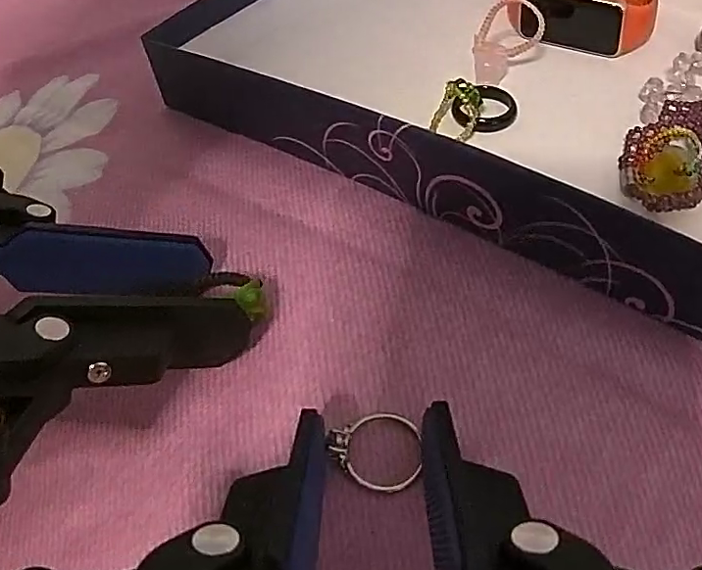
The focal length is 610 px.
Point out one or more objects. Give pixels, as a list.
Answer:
- silver ring [383, 453]

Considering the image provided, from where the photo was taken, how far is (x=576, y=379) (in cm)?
13.1

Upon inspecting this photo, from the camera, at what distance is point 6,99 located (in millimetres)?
259

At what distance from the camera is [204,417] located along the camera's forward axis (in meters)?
0.139

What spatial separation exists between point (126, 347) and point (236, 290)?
0.126ft

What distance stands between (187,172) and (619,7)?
0.549 ft

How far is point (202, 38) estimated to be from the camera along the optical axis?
0.734 ft

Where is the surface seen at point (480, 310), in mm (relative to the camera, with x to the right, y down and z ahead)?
(32, 6, 147)

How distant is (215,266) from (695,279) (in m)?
0.125

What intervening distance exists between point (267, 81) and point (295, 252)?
0.053 metres

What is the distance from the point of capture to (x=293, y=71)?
0.736ft

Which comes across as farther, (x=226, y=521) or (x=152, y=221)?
(x=152, y=221)

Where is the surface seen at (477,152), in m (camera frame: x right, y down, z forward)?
(0.030, -0.031, 0.137)

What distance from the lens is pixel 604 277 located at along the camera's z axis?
0.455 feet

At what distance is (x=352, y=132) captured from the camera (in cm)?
16.3

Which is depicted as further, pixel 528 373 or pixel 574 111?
pixel 574 111

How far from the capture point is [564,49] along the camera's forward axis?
21.3 centimetres

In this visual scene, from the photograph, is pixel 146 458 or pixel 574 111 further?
pixel 574 111
